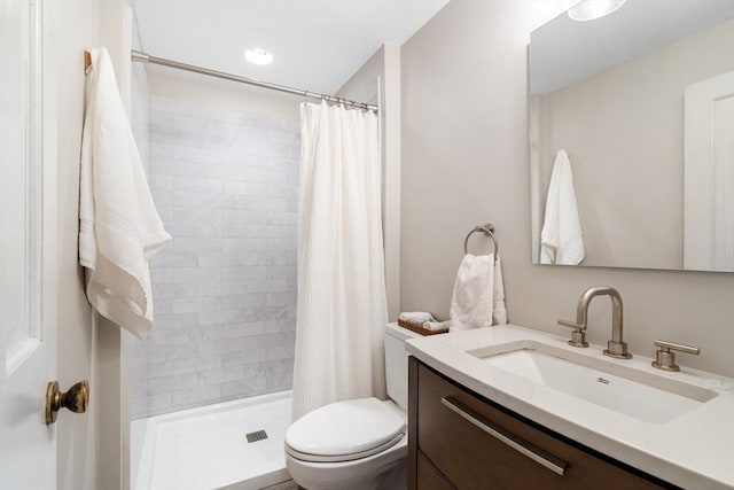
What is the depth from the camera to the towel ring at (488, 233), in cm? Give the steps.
Edges: (494, 226), (494, 261)
Real size parallel to the image plane ≈ 14.2 cm
Size in pixels = 261 - 226 = 35 px
Focal length ≈ 330 px
Distance = focal length · real size / size in pixels = 330 · 14.2 / 35 = 133.9 cm
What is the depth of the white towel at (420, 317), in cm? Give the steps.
Edges: (398, 318), (435, 318)
Real size parallel to the image plane ≈ 17.5 cm
Size in pixels = 435 - 398 = 37 px
Distance = focal length · real size / size in pixels = 330 · 17.5 / 37 = 156.1 cm
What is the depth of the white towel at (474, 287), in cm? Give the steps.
Edges: (478, 254), (478, 328)
Real size parallel to the image plane ≈ 29.1 cm
Size in pixels = 328 - 254 = 74 px
Distance = focal length · real size / size in pixels = 330 · 29.1 / 74 = 129.8 cm
